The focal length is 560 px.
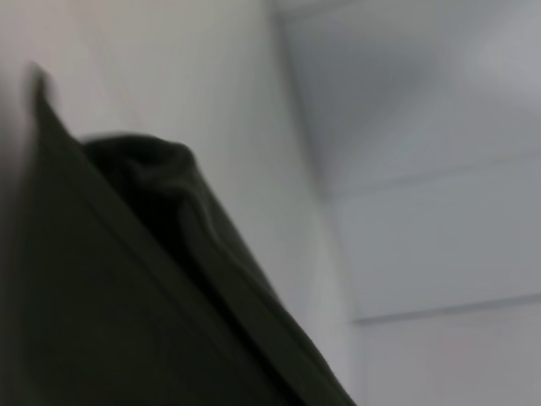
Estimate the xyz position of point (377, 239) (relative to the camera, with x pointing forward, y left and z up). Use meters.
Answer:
(1.120, -0.212, -0.074)

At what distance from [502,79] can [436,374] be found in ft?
2.121

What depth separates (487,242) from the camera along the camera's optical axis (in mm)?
1118

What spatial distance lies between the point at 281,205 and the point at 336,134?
11.44 inches

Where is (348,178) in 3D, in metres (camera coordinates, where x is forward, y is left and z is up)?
(1.008, -0.138, 0.045)

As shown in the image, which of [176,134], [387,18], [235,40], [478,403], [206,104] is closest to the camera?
[176,134]

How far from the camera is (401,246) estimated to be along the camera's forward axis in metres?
1.132

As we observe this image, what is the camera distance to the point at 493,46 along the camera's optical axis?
0.819 m

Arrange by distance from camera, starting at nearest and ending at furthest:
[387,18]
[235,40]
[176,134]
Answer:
[176,134] → [235,40] → [387,18]

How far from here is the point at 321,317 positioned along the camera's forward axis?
792mm

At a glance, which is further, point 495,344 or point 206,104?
point 495,344

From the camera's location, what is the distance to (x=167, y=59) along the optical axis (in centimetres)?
43.8

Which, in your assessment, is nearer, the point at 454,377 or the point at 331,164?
the point at 331,164

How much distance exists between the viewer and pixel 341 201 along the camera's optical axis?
3.483 feet

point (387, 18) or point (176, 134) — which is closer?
point (176, 134)

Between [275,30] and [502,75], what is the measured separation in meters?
0.343

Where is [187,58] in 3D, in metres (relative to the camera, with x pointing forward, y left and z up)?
(0.480, 0.071, 0.123)

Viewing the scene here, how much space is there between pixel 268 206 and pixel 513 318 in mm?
834

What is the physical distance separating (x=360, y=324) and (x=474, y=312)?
1.080 ft

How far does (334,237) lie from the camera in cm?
98.3

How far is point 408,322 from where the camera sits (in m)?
1.286

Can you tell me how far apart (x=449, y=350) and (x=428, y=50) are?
694 millimetres

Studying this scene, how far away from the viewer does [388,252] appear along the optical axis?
3.757 feet
